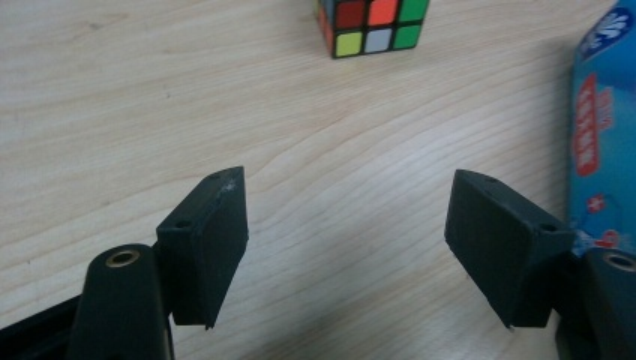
What's the distance from my viewpoint to the cube at pixel 371,26? Write numbers in words. nineteen centimetres
Estimate the distance from the camera to the spot at pixel 426,99. Write numbers in words. nineteen centimetres
Could you tell me how far apart the cube at pixel 371,26 and the spot at pixel 303,308 really are? Write numbers in words. sixteen centimetres
What is the true 3D distance from the spot at pixel 252,83 to the spot at pixel 426,99? Write numbers in words. ten centimetres
From where this photo was taken, how far away is the spot at pixel 443,36? Write numbers in words. twenty-two centimetres
Taking depth into account, what's the distance between the spot at pixel 495,335 and the spot at pixel 371,264? Write numbers in words. five centimetres
Tell me the distance from the viewpoint to the spot at pixel 495,335. Write numbers in words. twelve centimetres
Looking at this photo, what's the depth of the spot at pixel 188,308? Write numbers in words. seven centimetres
